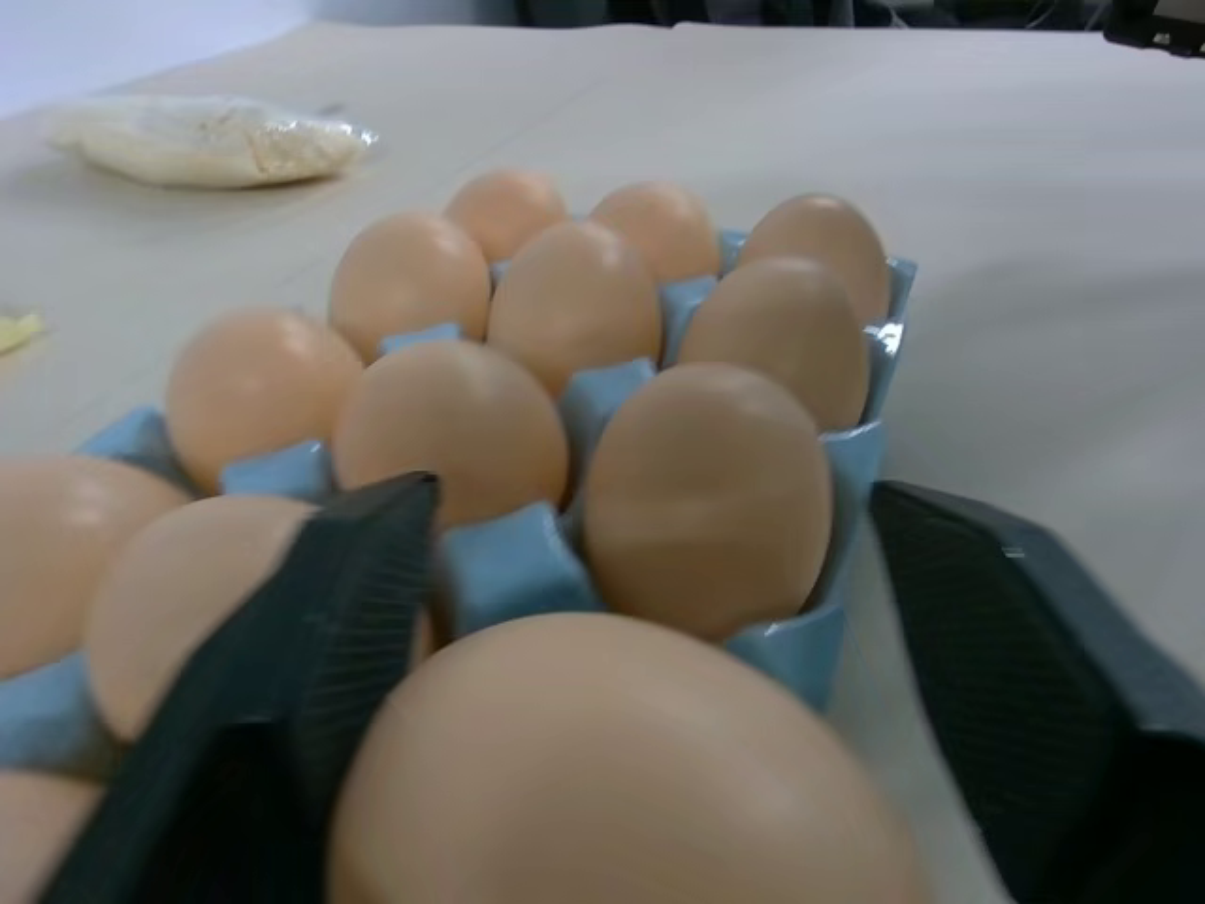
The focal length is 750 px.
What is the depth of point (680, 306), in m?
0.17
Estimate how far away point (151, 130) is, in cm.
38.7
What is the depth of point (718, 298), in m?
0.16
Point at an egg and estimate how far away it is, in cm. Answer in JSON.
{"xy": [821, 226], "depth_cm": 17.6}
